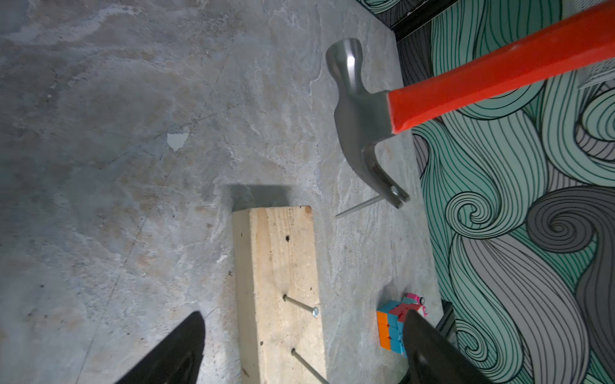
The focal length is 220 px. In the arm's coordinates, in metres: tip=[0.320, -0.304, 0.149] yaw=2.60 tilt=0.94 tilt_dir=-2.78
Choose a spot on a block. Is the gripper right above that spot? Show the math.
Block: pixel (272, 232)
Spot straight below the gripper: (206, 281)
Offset right in the picture: about 0.044 m
Offset up in the picture: about 0.041 m
Picture right, in the arm's axes = (cos(yaw), sin(yaw)) = (cos(2.60), sin(2.60)) = (-0.857, 0.516)
Picture up, in the arm's axes = (-sin(yaw), cos(yaw)) = (-0.516, -0.857)
Move = offset right * picture right + offset up * picture up = 0.044 * (-0.857, 0.516) + 0.041 * (-0.516, -0.857) = (-0.059, -0.012) m
New position = tip + move = (0.320, -0.304) + (-0.059, -0.012) = (0.261, -0.316) m
Distance to move = sqrt((-0.059)^2 + (-0.012)^2) = 0.060 m
Lined up (within 0.02 m)? 0.060 >= 0.02, so no
